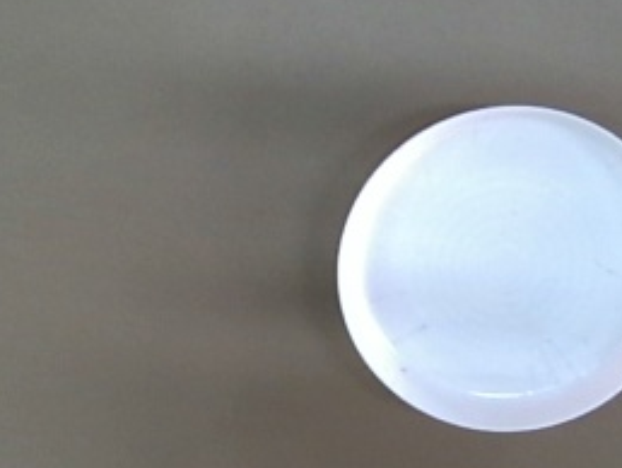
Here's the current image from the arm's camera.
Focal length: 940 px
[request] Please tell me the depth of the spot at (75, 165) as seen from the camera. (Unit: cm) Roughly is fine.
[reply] 53 cm
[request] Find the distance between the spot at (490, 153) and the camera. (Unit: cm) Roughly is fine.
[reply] 50 cm
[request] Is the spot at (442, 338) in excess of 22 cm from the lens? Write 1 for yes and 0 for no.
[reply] 1
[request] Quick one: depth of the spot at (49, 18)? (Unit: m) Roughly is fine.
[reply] 0.51 m
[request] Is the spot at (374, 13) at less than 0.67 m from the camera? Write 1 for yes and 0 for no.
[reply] 1
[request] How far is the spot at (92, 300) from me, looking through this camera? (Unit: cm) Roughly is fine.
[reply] 55 cm
